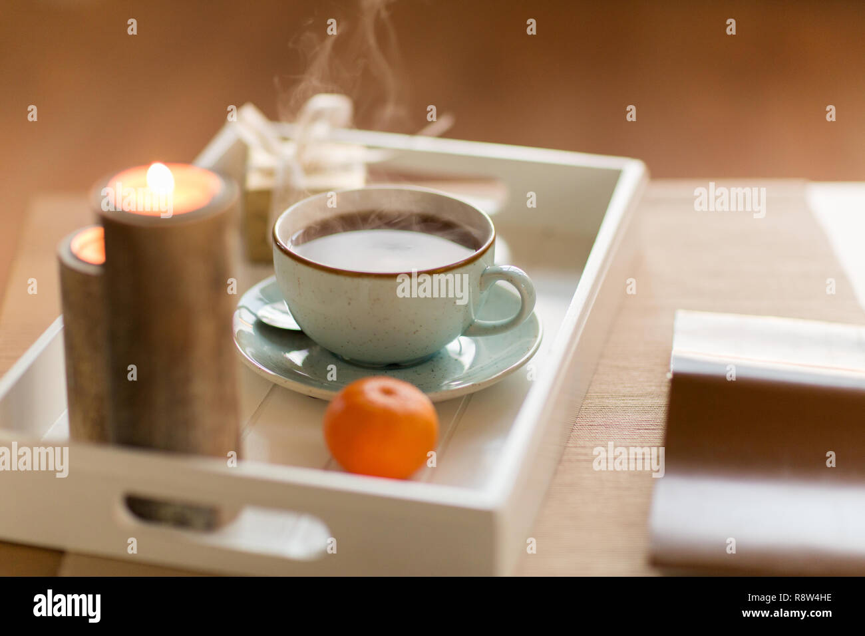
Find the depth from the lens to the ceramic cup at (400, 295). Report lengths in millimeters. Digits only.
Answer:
751
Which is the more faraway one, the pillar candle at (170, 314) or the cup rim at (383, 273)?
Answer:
cup rim
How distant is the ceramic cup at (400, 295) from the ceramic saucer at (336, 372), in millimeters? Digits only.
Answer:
61
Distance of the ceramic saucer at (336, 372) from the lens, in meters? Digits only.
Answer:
0.785
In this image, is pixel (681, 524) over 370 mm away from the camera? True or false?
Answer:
true
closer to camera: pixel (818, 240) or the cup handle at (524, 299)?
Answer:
cup handle at (524, 299)
